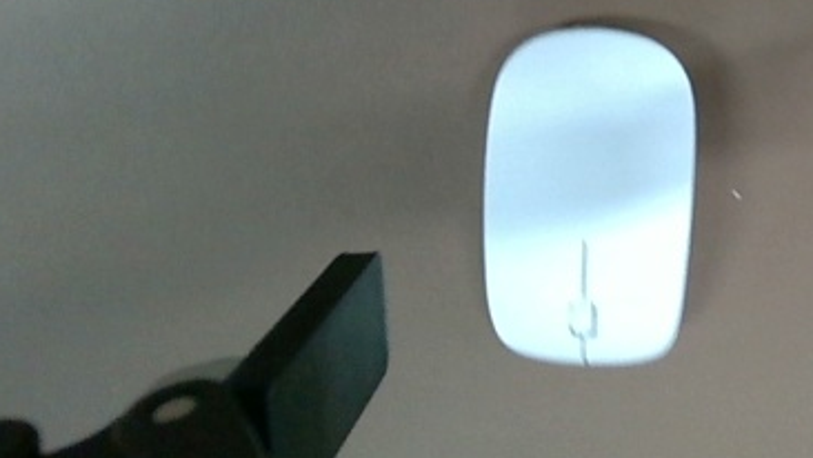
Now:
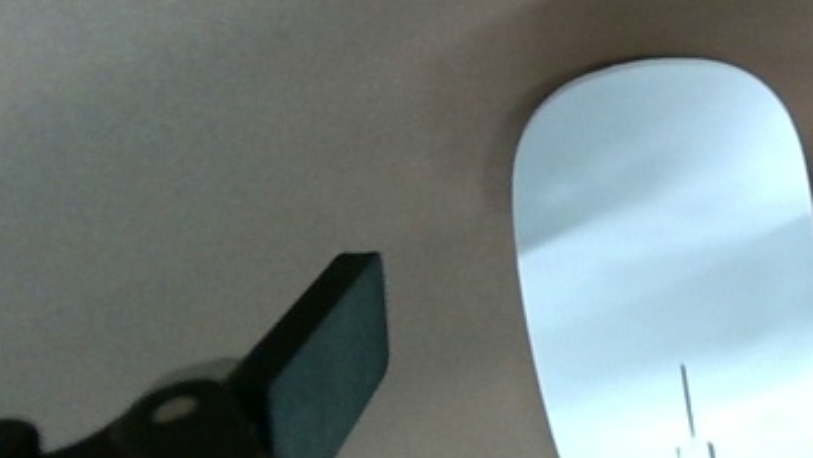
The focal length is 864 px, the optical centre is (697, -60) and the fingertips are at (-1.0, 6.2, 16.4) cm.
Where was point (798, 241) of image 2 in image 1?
[680, 172]
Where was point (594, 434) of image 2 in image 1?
[514, 277]
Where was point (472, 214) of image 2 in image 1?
[459, 112]
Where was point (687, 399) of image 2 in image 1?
[584, 267]
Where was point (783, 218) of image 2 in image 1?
[672, 154]
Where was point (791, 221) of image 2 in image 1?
[679, 159]
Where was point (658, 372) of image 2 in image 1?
[567, 240]
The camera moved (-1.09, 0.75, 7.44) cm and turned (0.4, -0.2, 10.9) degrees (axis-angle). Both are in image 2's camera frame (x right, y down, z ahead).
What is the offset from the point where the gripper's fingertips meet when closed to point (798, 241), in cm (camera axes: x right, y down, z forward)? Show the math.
In image 1: (680, 172)
Lens distortion: small
Corrected for the turn = (680, 172) rotated by (-0.4, 0.2, -10.9) degrees = (728, 177)
Shift in x = 728 - 798 = -70 px
Pixels from centre = 728 - 697 = 31 px
Depth = (focal length * move right - pixels from centre * move ahead) / shift = (864 * (-1.09) - 31 * 7.44) / (-70) = (-941.76 - 230.64) / (-70) = -1172.4 / (-70) = 16.7 cm
Right of the camera = (x - centre x) * depth / focal length = (798 - 697) * 16.7 / 864 = 2.0 cm
Down from the camera = (y - centre y) * depth / focal length = (241 - (-60)) * 16.7 / 864 = 5.8 cm
From the fingertips = (right, down, depth) - fingertips = (2.0, 5.8, 16.7) - (-1.0, 6.2, 16.4) = (3.0, -0.4, 0.3) cm
If I closed now, would that point be between the fingertips? maybe
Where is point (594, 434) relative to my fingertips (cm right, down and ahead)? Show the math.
In image 1: (514, 277)
Lens distortion: small
Corrected for the turn = (514, 277) rotated by (-0.4, 0.2, -10.9) degrees = (584, 312)
Shift in y = 312 - 434 = -122 px
Pixels from centre = 312 - (-60) = 372 px
Depth = (focal length * move down - pixels from centre * move ahead) / shift = (864 * 0.75 - 372 * 7.44) / (-122) = (648 - 2767.68) / (-122) = -2119.68 / (-122) = 17.4 cm
Right of the camera = (x - centre x) * depth / focal length = (594 - 697) * 17.4 / 864 = -2.1 cm
Down from the camera = (y - centre y) * depth / focal length = (434 - (-60)) * 17.4 / 864 = 9.9 cm
From the fingertips = (right, down, depth) - fingertips = (-2.1, 9.9, 17.4) - (-1.0, 6.2, 16.4) = (-1.1, 3.7, 1.0) cm
If I closed now, would that point be between the fingertips? no
